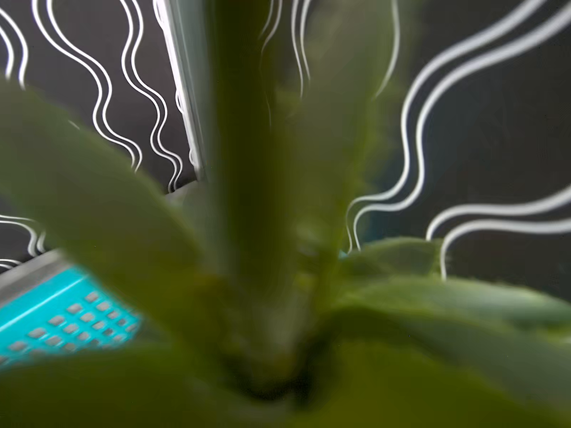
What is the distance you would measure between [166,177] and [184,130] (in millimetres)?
67

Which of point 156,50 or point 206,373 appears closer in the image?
point 206,373

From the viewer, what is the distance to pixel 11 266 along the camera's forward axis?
9.54 inches

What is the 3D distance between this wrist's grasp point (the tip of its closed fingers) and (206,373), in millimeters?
56

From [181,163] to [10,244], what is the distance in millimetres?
185

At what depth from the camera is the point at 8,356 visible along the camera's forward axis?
0.629 ft

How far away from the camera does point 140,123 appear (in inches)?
9.65

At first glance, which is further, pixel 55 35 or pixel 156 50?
pixel 156 50

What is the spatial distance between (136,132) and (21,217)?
13.3 centimetres

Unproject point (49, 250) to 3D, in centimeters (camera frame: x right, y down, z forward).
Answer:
(-26.3, 3.8, 25.6)

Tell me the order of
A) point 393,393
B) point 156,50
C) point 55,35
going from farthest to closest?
point 156,50 → point 55,35 → point 393,393

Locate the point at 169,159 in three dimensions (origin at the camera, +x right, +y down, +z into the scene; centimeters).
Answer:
(-14.7, -6.4, 29.6)

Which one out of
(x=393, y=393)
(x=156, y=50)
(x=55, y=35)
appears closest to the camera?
(x=393, y=393)

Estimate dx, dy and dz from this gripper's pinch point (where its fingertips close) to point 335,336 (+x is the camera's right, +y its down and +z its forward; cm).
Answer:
(1.4, -2.4, -4.3)

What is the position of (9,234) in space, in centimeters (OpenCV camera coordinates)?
(-27.1, 1.9, 22.3)

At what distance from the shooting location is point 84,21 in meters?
0.171

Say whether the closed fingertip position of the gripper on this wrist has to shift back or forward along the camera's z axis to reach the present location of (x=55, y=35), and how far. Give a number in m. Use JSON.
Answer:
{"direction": "forward", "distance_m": 0.070}

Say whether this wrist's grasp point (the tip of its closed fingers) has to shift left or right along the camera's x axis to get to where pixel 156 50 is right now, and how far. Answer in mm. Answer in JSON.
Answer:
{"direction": "left", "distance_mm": 114}

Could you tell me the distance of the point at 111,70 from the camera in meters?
0.200

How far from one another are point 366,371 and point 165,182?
328mm

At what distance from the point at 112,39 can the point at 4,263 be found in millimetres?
236

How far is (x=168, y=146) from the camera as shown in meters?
0.282

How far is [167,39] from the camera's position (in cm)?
20.8

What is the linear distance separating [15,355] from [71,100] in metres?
0.208

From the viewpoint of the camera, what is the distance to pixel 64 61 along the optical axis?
17.8cm

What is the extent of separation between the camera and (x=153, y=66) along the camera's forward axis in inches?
8.55
